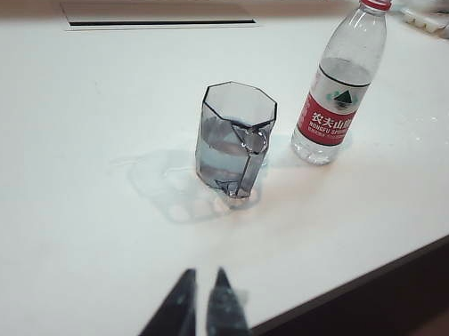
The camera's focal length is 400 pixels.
(1) How close are the fingertips to the mug @ <232, 140>, distance-wise?
Solution: About 30.9 centimeters.
